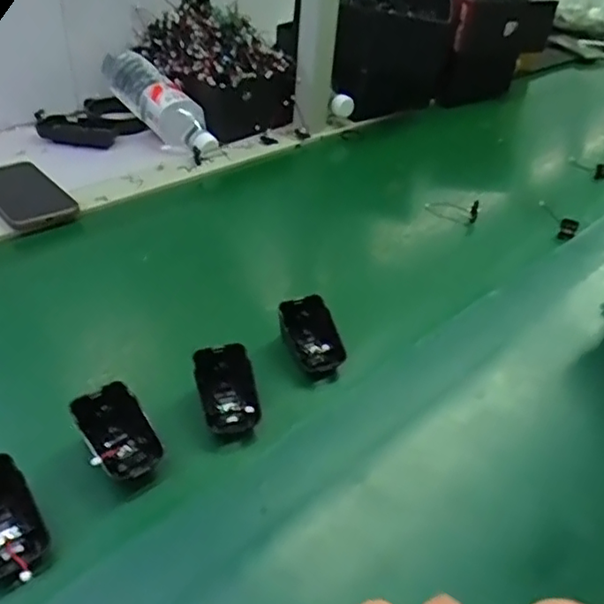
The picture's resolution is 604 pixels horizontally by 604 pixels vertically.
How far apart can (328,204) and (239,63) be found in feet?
0.843

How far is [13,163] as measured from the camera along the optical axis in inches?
30.59

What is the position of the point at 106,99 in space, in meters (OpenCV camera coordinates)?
(-0.290, -0.301, 0.899)

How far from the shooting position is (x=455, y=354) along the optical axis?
543mm

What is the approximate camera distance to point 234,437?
1.514 ft

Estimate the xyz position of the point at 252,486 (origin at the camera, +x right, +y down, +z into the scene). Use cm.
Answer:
(-3.5, 13.0, 42.7)

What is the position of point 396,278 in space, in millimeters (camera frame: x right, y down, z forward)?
(128, -32, 818)

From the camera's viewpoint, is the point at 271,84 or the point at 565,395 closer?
the point at 565,395

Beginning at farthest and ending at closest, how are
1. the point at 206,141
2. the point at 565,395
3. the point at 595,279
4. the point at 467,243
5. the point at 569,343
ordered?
the point at 206,141 > the point at 467,243 > the point at 595,279 > the point at 569,343 > the point at 565,395

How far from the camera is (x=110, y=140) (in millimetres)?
854

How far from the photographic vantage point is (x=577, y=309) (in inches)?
24.76

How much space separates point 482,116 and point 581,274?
1.431 ft

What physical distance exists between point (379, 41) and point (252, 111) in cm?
23.0

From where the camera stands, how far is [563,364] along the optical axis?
1.893 feet

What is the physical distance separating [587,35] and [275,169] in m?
1.122

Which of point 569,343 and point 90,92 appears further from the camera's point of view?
point 90,92

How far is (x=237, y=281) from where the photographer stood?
41.01 inches

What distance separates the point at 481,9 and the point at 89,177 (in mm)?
665

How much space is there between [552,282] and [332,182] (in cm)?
41.4

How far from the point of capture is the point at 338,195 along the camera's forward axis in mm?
978

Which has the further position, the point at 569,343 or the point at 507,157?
the point at 507,157

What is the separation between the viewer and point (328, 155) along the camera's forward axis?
3.116ft

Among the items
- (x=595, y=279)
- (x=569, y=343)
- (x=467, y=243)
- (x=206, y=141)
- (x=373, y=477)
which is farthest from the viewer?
(x=206, y=141)
